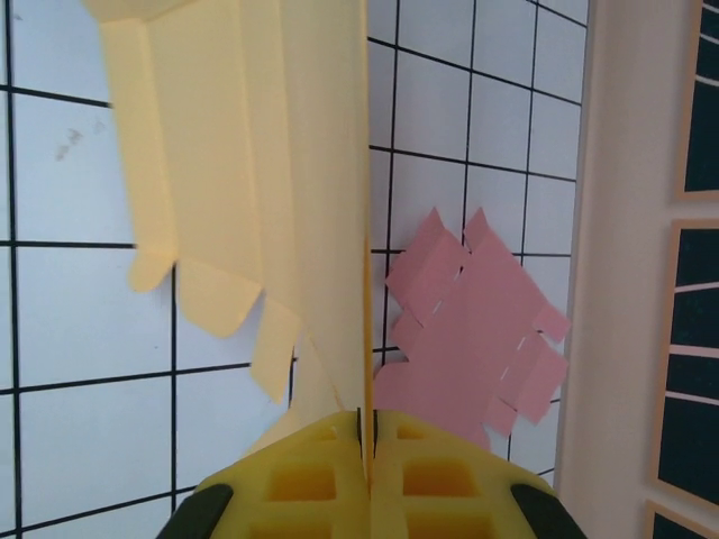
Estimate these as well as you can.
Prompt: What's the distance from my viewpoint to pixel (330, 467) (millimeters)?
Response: 69 millimeters

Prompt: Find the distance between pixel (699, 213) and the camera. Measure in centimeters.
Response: 50.3 centimeters

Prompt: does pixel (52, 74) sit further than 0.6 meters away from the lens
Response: no

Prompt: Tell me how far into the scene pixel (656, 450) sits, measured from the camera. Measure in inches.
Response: 21.4 inches

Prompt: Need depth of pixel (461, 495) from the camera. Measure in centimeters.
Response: 7.1 centimeters

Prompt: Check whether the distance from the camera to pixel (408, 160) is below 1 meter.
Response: yes

